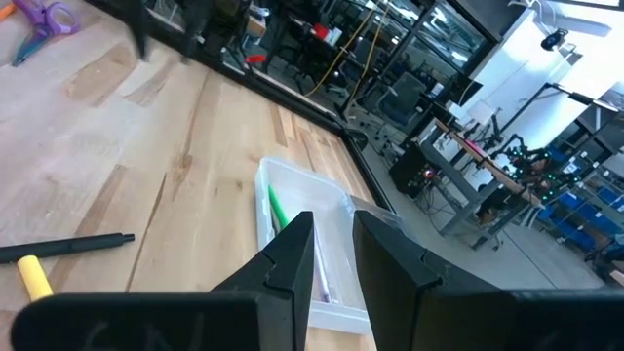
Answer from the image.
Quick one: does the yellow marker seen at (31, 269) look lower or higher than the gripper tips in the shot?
lower
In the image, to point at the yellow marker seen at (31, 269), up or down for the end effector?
down
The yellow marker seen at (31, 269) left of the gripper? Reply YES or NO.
YES
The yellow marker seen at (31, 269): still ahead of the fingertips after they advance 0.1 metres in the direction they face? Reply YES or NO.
NO
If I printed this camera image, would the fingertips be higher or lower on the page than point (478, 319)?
higher
